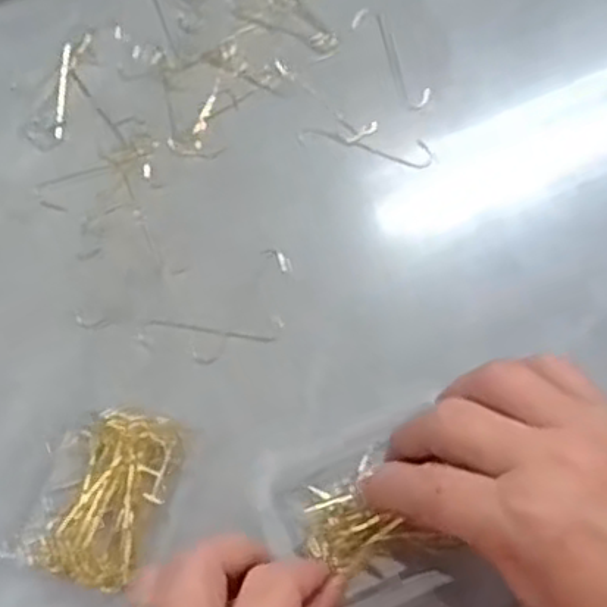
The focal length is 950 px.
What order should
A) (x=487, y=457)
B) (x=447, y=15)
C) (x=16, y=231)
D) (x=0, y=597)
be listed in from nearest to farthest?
1. (x=487, y=457)
2. (x=0, y=597)
3. (x=16, y=231)
4. (x=447, y=15)

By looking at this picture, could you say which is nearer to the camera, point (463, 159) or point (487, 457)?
point (487, 457)

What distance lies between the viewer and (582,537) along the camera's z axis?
0.968 feet

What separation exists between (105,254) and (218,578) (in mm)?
178

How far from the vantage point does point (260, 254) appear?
434 mm

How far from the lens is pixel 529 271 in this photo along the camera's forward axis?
1.412 feet

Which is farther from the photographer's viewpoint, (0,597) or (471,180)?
(471,180)

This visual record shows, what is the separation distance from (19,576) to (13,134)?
8.37 inches

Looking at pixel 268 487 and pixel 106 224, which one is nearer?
pixel 268 487

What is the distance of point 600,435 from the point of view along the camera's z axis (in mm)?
315

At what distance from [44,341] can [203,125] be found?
0.128 meters

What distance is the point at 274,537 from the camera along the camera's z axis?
0.366 meters

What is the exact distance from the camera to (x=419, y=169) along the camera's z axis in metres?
0.450

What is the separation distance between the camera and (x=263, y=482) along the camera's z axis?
0.379m

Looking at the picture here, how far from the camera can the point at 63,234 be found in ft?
1.437

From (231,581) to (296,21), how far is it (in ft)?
0.964

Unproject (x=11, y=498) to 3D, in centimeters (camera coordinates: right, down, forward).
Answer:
(-11.9, 8.0, 38.4)

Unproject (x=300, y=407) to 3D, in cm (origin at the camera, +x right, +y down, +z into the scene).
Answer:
(-0.1, 4.5, 40.5)

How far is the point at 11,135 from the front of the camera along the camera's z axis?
0.462 metres

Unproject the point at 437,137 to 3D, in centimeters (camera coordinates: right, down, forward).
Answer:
(6.4, -7.9, 45.8)

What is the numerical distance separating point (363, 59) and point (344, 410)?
18.3 cm

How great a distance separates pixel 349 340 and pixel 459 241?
69mm

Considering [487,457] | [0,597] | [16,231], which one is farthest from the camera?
[16,231]
